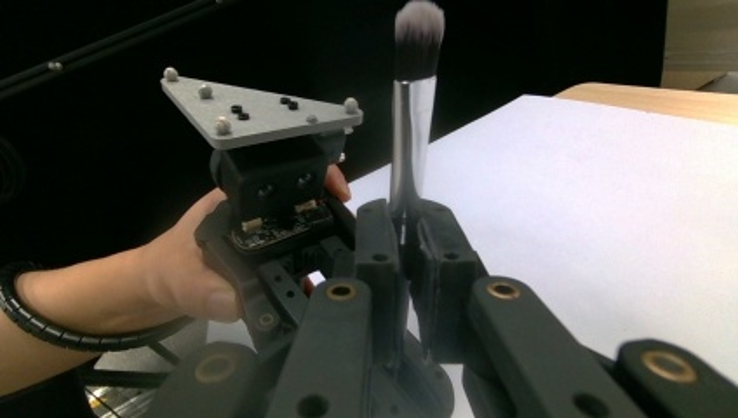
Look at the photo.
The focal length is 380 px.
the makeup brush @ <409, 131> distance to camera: 8.8 centimeters
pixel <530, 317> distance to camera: 6.2 centimeters
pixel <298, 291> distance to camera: 15.6 centimeters
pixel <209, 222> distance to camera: 17.7 centimeters
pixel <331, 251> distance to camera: 17.5 centimeters
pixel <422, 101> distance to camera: 8.5 centimeters
